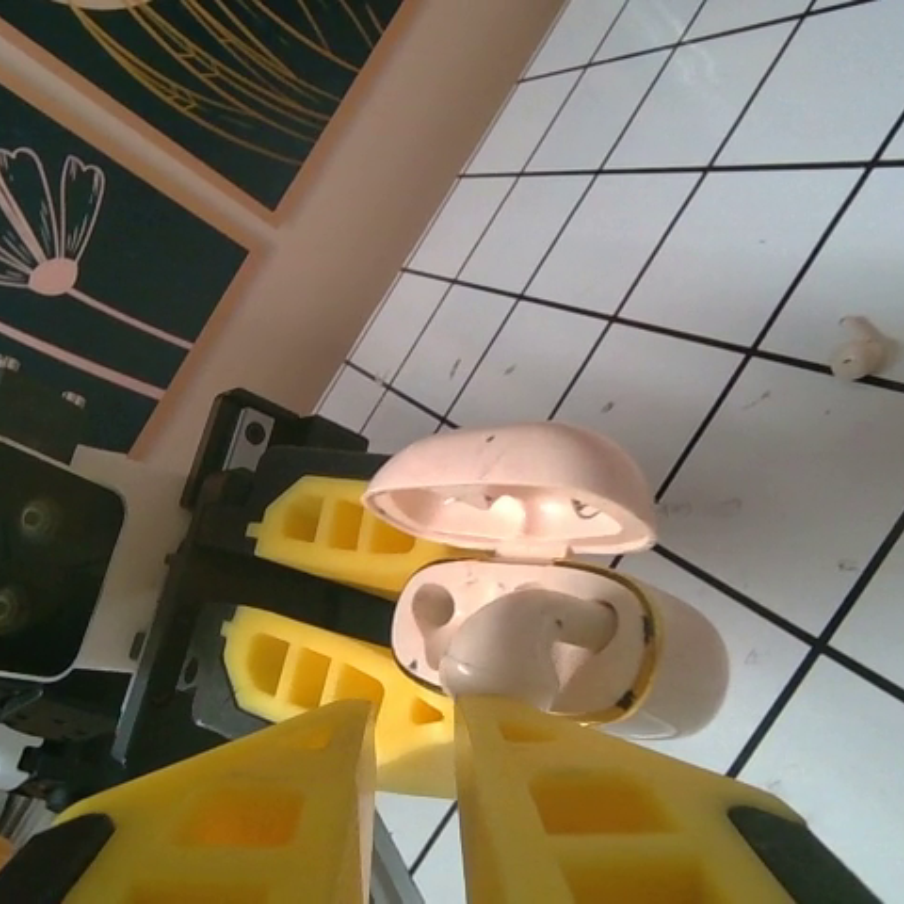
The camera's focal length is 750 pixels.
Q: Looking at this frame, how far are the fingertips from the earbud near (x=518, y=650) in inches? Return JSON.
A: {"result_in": 0.8}
